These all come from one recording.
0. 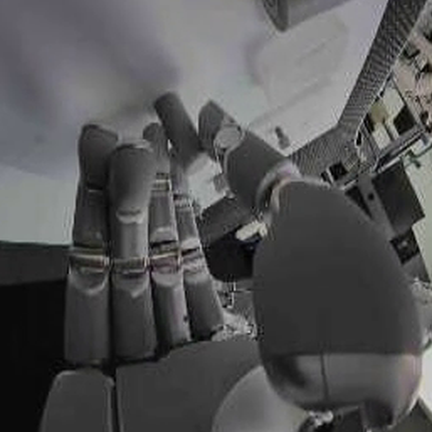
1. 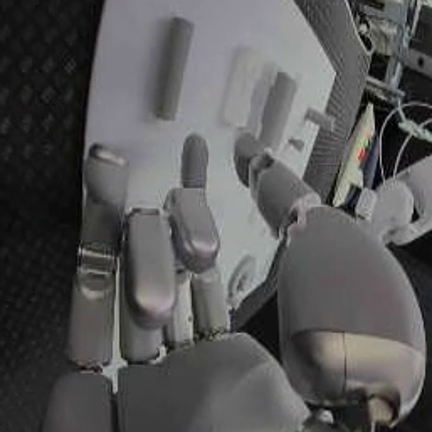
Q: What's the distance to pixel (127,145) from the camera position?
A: 5.2in
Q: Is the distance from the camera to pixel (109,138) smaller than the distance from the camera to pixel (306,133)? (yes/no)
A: yes
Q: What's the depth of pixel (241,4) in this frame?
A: 5.7in
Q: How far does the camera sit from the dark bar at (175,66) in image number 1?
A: 4.6in
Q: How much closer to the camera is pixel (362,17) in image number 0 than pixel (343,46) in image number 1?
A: 7.8in
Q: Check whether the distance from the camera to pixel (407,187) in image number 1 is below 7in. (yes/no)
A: no
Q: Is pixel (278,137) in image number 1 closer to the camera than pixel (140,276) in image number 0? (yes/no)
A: no
